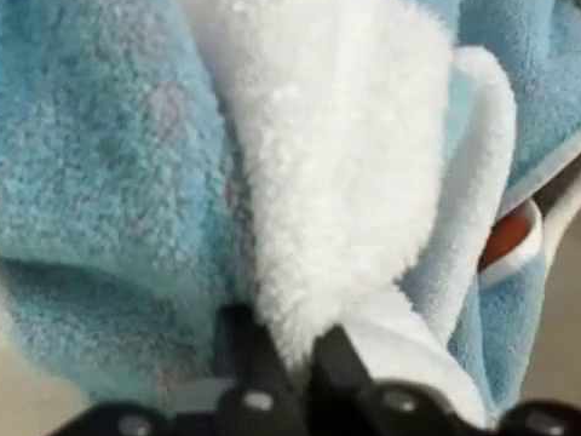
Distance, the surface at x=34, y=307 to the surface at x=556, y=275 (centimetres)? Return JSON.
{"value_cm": 42.6}

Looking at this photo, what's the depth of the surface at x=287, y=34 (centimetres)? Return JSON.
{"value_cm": 15.8}

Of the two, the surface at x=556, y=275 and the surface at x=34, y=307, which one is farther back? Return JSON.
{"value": "surface at x=556, y=275"}

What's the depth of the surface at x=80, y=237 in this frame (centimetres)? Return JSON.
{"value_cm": 15.6}

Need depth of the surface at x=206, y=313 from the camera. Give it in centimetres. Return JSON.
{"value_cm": 16.2}

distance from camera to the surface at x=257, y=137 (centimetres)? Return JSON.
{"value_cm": 15.5}

